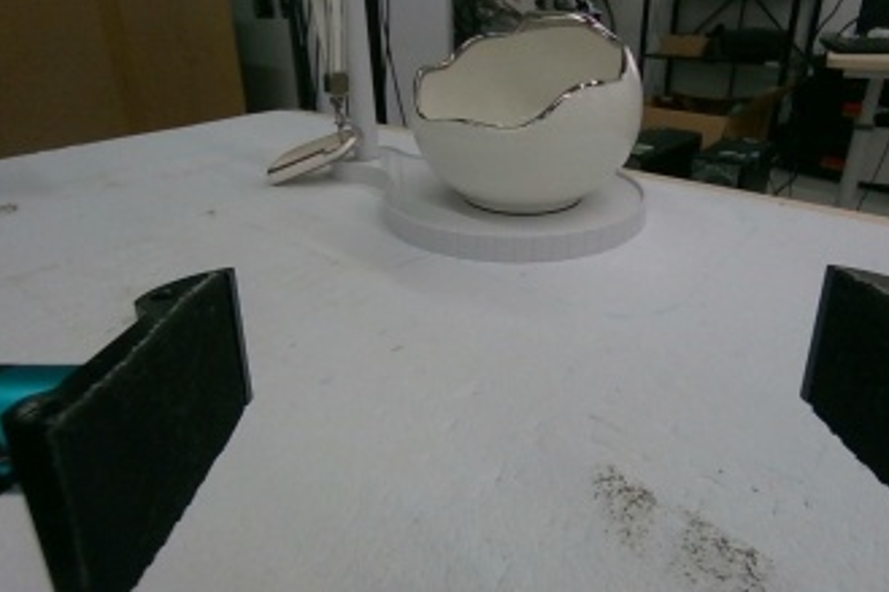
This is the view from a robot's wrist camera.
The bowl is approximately 0.12 metres in width.
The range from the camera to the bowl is 0.38 metres.
